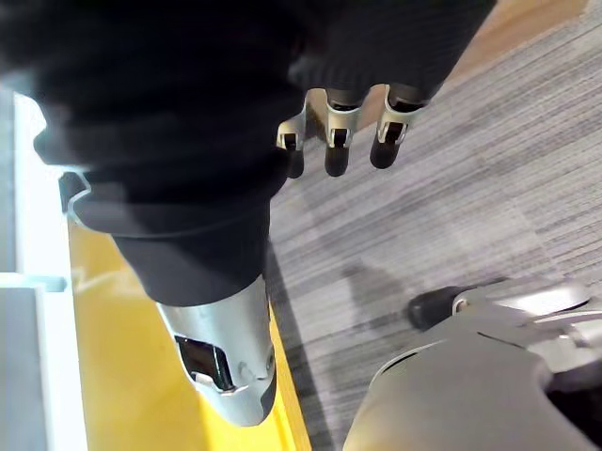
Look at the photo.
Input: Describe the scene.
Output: A robot hand with black and silver finger parts is seen close up, above a grey streaked floor. A bright yellow-orange surface with a white edge is at the left, and a smooth pale grey rounded part is at the lower right.
Input: How far into the scene is the spot at <566, 185>, counting from the camera?
Output: 19.5 inches
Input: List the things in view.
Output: There are black and silver robot fingers, a pale grey rounded part, a yellow-orange surface with a white edge, and a grey streaked floor.
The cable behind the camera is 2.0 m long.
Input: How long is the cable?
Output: 2.0 m
Input: Which lies at the greater depth: the grey striped floor at <489, 189> or the spot at <310, 336>?
Output: the spot at <310, 336>
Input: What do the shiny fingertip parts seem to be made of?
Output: Silvery metal
Input: From where this photo was taken, how far away is the spot at <421, 51>?
Output: 3.0 inches
Input: Work out how far the spot at <310, 336> is from the grey striped floor at <489, 189>.
Output: 18.2 inches
